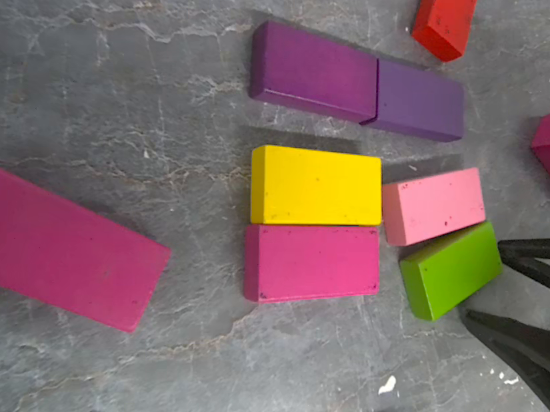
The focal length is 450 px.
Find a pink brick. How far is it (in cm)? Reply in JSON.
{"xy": [435, 205], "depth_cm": 22.8}
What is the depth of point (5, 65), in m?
0.15
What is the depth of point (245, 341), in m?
0.18
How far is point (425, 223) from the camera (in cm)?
22.3
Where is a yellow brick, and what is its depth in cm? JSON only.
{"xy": [311, 186], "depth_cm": 19.0}
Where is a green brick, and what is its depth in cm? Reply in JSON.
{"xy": [453, 266], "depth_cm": 23.2}
